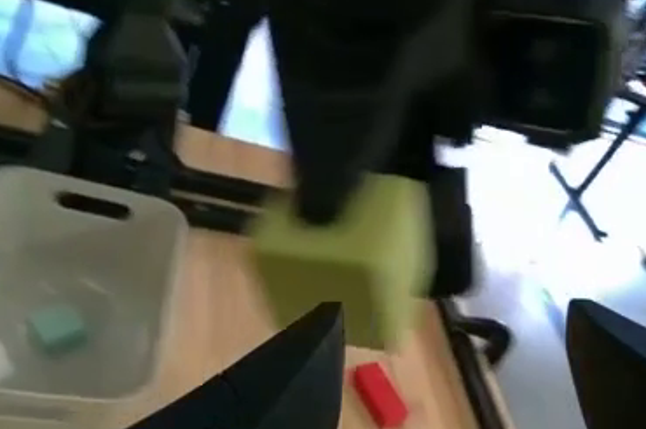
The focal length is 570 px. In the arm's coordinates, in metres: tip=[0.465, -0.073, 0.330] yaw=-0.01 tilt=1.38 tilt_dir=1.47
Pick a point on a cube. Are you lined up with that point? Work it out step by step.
Cube: at (355, 260)
Where the gripper would land if lowered vertically: below the picture
Offset right in the picture ≈ -0.022 m
Offset up in the picture ≈ 0.012 m
Picture right, in the arm's axes = (cos(yaw), sin(yaw)) = (cos(-0.01), sin(-0.01)) = (1.000, -0.010)
Picture up, in the arm's axes = (-sin(yaw), cos(yaw)) = (0.010, 1.000)
Move = offset right × picture right + offset up × picture up = -0.022 × (1.000, -0.010) + 0.012 × (0.010, 1.000) = (-0.022, 0.012) m
Target = tip + move = (0.465, -0.073) + (-0.022, 0.012) = (0.443, -0.061) m
Distance to move = √((-0.022)² + 0.012²) = 0.025 m
Lined up (within 0.02 m)? 0.025 ≥ 0.02, so no
